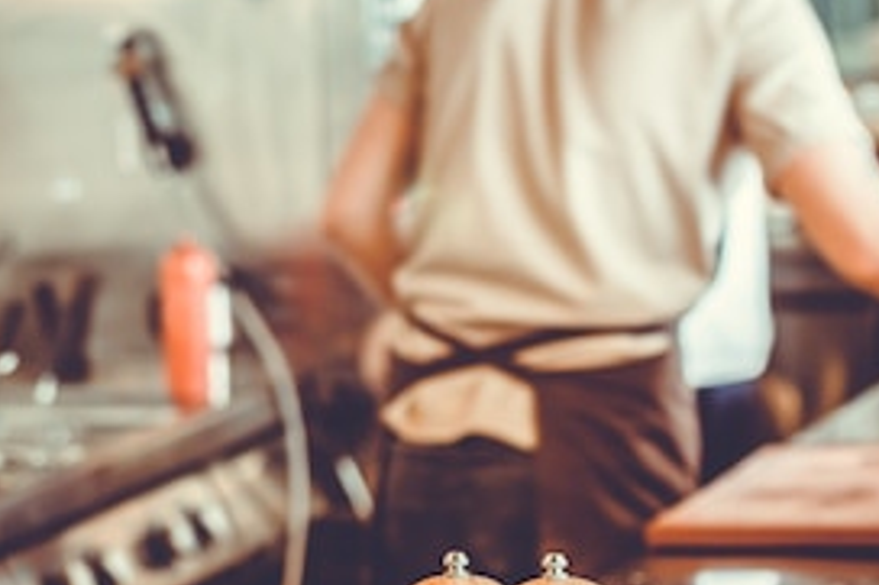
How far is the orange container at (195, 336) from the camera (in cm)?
528.9
